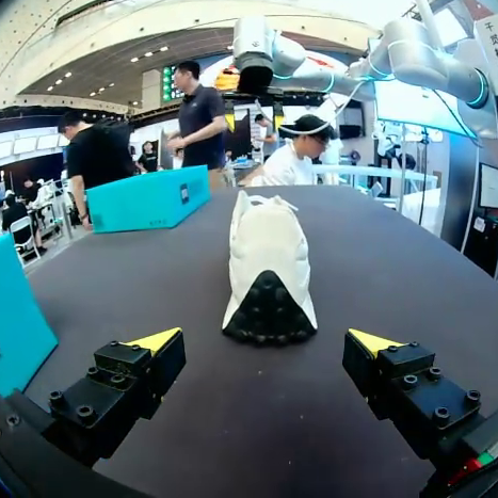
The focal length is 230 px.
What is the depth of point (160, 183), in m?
0.496
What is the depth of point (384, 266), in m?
0.321
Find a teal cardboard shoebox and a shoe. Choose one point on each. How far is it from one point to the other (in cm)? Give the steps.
Teal cardboard shoebox: at (153, 199), depth ≈ 51.2 cm
Shoe: at (271, 310), depth ≈ 17.2 cm
Offset across the image ≈ 33.5 cm
Depth offset = 51.2 - 17.2 = 34.0 cm
Distance = sqrt(offset across the image^2 + depth offset^2) = sqrt(33.5^2 + 34.0^2) = 47.7 cm
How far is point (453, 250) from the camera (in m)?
0.354
